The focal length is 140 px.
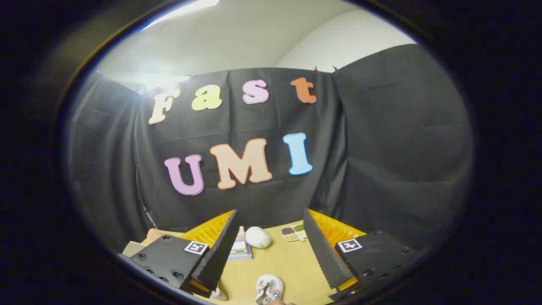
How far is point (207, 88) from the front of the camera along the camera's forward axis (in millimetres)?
896

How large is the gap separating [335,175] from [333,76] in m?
1.110

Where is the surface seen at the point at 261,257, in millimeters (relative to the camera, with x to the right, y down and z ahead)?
(-65, 549, 498)

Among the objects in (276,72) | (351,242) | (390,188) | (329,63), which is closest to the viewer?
(351,242)

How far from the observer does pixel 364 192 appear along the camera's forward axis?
845mm

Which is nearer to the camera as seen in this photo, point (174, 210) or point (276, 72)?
point (174, 210)

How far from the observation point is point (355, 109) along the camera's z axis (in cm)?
93.1

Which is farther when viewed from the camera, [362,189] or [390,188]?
[362,189]

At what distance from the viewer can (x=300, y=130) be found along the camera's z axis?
1003 mm

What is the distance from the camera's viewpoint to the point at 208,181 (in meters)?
0.859

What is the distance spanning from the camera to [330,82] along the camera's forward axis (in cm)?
106.9

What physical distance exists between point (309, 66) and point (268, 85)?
4.070 feet

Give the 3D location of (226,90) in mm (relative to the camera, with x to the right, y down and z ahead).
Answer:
(-377, -600, 924)

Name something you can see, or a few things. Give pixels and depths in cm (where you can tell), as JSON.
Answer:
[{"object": "white shoe", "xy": [269, 289]}, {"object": "wooden table", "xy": [287, 262]}, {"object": "small divided dish", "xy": [293, 233], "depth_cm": 69.2}]

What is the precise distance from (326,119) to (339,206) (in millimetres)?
816

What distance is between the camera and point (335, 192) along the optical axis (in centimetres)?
96.1

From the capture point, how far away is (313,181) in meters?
0.969

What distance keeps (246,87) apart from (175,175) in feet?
3.110
